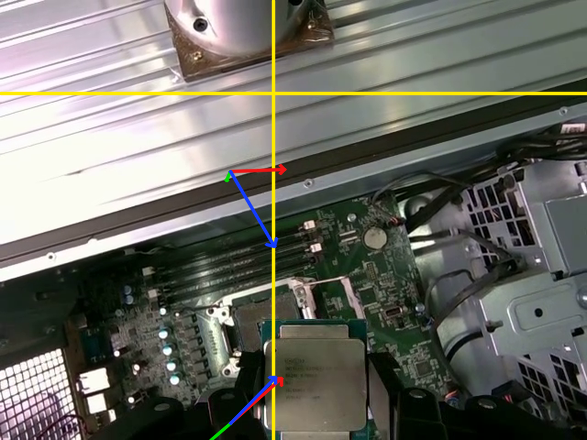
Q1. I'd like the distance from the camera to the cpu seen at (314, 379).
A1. 15.0 cm

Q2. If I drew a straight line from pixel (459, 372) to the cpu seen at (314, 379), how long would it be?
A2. 24.2 cm

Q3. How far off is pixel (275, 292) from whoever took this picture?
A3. 32.6 cm

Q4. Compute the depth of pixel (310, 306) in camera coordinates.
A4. 31.5 cm

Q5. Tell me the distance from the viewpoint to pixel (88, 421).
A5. 29.5 cm

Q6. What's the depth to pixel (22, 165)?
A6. 36.3 cm

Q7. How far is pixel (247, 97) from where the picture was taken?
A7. 36.9 cm

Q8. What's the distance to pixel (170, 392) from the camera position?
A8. 32.2 cm

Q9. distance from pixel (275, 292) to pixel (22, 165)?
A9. 28.8 cm

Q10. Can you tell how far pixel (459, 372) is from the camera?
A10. 33.0 cm

